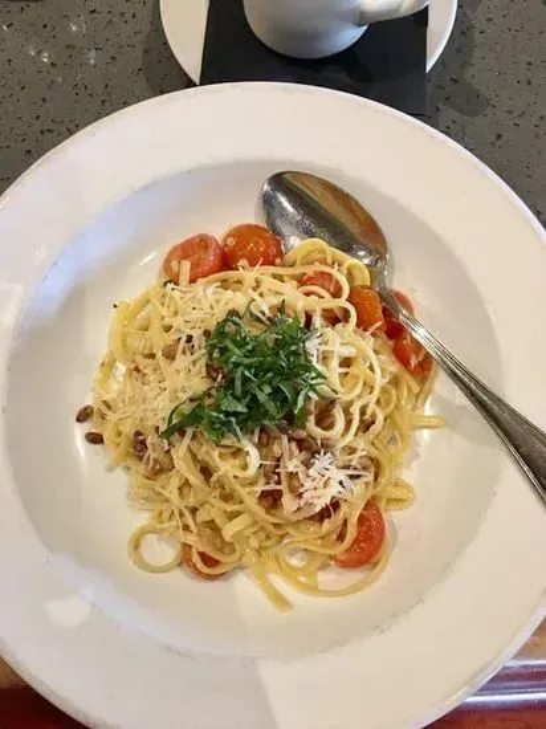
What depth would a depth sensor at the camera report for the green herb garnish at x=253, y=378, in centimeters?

63.1 centimeters

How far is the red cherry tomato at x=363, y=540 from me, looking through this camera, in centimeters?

64.5 centimeters

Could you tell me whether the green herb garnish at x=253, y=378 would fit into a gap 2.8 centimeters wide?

No

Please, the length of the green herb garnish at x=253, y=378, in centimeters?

8.2 centimeters

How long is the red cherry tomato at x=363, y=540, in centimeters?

3.1 centimeters

